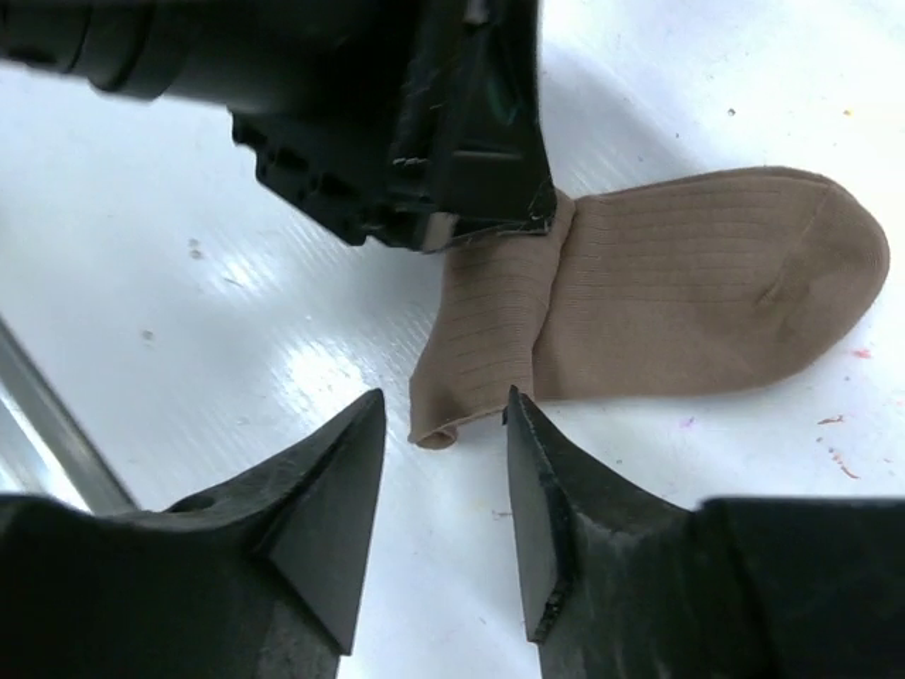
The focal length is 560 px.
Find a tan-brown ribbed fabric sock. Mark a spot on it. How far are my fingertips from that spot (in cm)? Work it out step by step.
Where the fingertips would meet: pixel (444, 405), depth ≈ 14.9 cm
Tan-brown ribbed fabric sock: pixel (709, 283), depth ≈ 20.2 cm
Forward = object depth − fingertip depth = 20.2 − 14.9 = 5.3 cm
Right of the fingertips ≈ 9.5 cm
Down from the fingertips ≈ -3.8 cm
Straight-line distance = √(forward² + right² + down²) = √(5.3² + 9.5² + (-3.8)²) = 11.5 cm
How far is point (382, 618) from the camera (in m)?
0.209
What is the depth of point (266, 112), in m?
0.113
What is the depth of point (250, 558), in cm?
6.0
